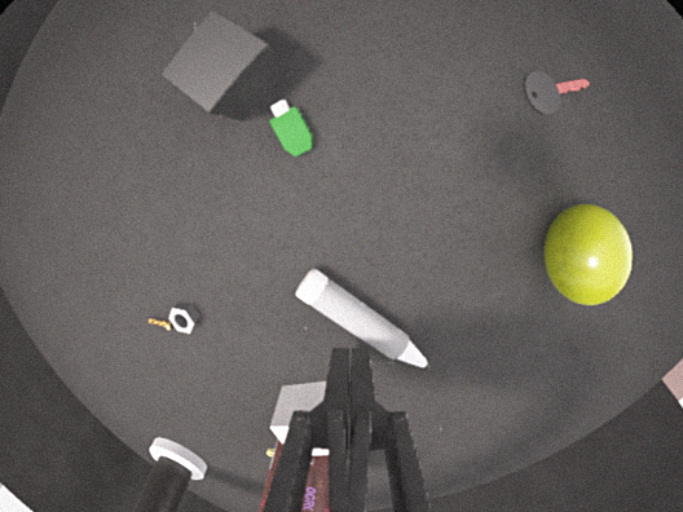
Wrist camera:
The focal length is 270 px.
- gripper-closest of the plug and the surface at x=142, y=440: plug
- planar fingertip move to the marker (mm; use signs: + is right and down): (+4, -24)
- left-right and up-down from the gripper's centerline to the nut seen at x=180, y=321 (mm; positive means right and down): (-124, -5)
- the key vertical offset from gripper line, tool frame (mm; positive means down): -163
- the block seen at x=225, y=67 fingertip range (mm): 159
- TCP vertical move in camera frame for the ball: up
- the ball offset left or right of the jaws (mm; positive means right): +112
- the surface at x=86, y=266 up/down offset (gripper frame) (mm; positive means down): -47
